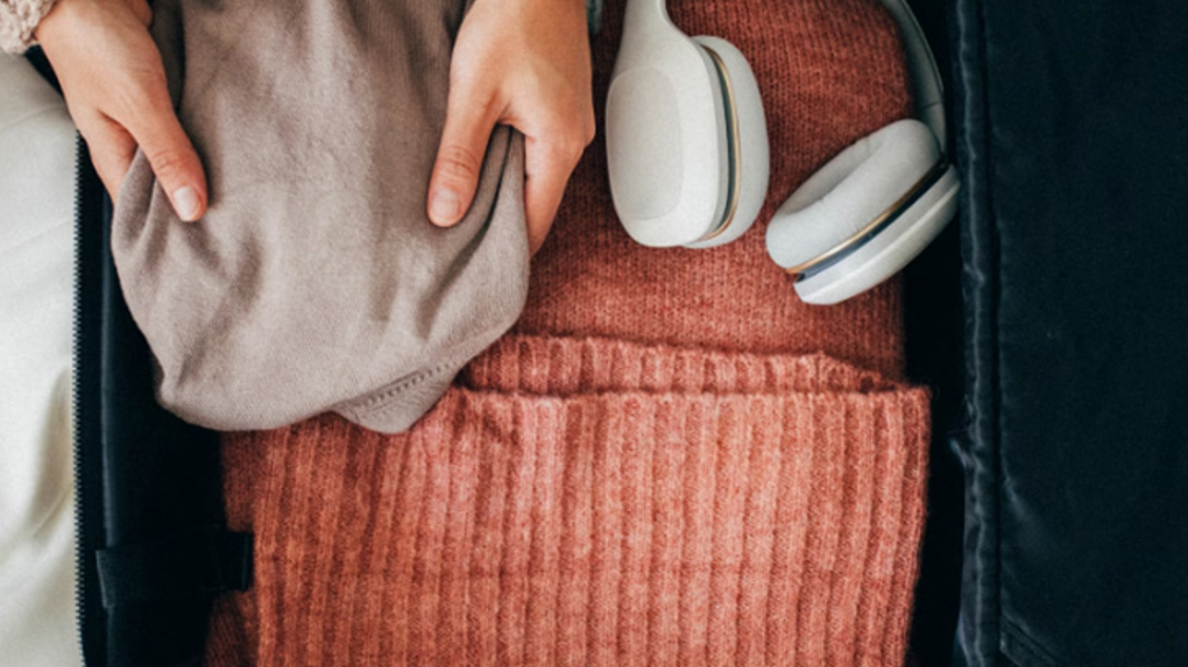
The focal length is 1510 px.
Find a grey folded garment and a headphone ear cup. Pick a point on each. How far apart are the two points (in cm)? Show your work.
Grey folded garment: pixel (317, 193), depth: about 61.5 cm
Headphone ear cup: pixel (666, 138), depth: about 64.7 cm
Difference across the image: about 14.6 cm
Depth difference = 64.7 - 61.5 = 3.2 cm
Total distance = sqrt(difference across the image^2 + depth difference^2) = sqrt(14.6^2 + 3.2^2) = 14.9 cm
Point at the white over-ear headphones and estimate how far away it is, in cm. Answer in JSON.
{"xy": [728, 142], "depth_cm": 63.8}
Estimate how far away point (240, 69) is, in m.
0.635
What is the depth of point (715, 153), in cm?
63.2
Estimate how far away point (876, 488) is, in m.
0.678
